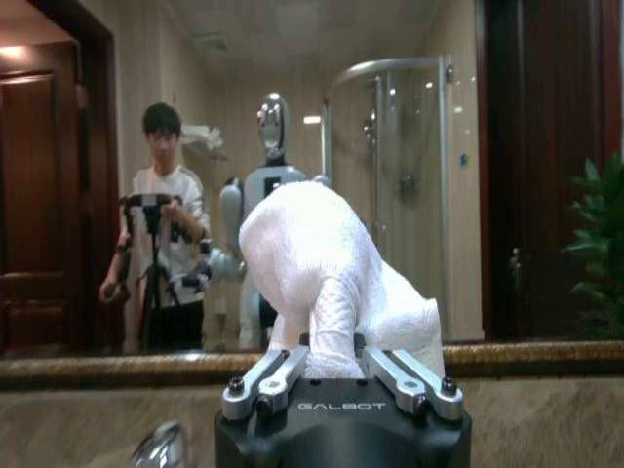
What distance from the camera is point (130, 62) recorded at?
2081 mm

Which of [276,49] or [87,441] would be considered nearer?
[87,441]

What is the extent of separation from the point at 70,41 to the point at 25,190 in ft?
2.461

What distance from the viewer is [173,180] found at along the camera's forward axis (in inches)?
71.62

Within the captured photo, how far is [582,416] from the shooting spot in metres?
0.548

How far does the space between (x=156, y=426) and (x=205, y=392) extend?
0.102 m

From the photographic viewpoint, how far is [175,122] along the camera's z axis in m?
1.758

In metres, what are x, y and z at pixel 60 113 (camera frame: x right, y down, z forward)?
(-1.593, -0.563, 1.957)

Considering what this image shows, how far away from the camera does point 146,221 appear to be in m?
1.695

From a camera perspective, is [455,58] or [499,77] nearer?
[499,77]

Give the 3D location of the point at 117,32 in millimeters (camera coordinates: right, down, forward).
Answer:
(-1306, -990, 2064)

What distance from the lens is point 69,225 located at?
6.427 ft

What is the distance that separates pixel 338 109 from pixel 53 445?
2.567m

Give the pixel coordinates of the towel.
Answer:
[323,282]

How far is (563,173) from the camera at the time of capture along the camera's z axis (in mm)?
1289

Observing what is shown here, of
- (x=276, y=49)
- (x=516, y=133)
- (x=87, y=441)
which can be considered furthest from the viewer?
(x=276, y=49)

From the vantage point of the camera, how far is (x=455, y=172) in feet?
6.845

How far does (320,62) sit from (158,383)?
2.745m

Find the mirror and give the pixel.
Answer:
(428, 195)
